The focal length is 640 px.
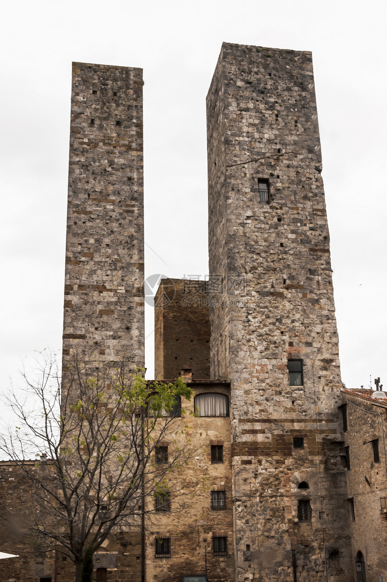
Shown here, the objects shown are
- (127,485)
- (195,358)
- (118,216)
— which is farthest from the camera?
(195,358)

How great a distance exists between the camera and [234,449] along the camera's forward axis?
22.3 meters

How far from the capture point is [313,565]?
70.4ft

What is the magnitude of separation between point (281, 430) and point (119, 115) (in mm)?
14039

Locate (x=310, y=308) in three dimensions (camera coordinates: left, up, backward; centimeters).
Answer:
(-443, -65, -2423)

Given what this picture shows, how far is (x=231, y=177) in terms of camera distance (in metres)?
25.0

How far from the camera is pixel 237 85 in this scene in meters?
26.2

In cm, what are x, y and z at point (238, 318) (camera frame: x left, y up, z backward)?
(-164, -102, -2355)

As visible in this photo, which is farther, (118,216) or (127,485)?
(118,216)

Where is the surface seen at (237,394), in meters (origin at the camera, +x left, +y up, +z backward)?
(-1.56, -3.67, -22.77)

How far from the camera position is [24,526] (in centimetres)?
1819

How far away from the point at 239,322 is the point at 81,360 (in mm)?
5883

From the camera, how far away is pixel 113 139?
25.8 metres

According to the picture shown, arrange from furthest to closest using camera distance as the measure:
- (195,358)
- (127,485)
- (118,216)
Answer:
(195,358), (118,216), (127,485)

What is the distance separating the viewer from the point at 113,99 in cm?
2636

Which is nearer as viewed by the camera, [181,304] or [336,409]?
[336,409]

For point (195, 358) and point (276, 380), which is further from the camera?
point (195, 358)

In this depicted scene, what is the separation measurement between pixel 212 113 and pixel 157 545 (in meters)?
17.6

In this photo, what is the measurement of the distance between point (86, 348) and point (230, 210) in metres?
7.54

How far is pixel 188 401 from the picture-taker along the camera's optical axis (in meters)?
22.8

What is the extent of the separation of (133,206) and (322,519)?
13.4m

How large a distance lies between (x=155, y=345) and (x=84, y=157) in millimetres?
11067

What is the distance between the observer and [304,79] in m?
27.2
